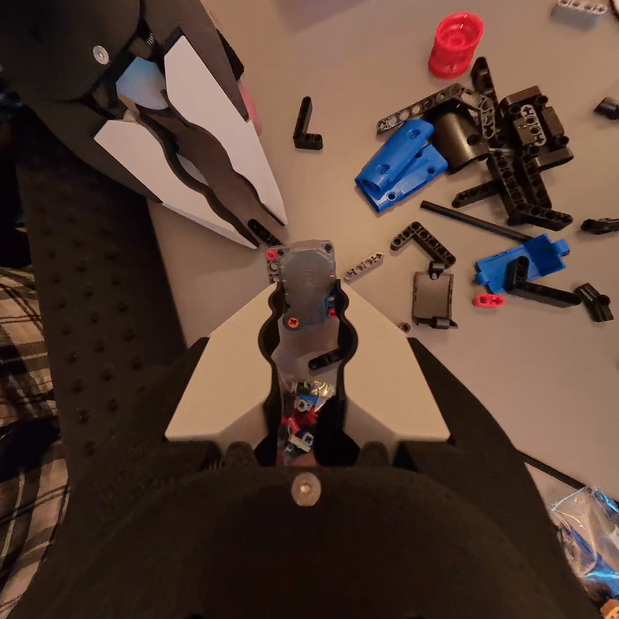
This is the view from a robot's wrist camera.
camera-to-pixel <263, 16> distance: 234 mm
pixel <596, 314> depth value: 157 mm
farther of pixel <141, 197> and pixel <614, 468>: pixel <141, 197>
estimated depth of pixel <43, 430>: 191 mm
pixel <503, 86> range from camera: 192 mm
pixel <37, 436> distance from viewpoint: 188 mm
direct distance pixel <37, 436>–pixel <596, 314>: 381 mm
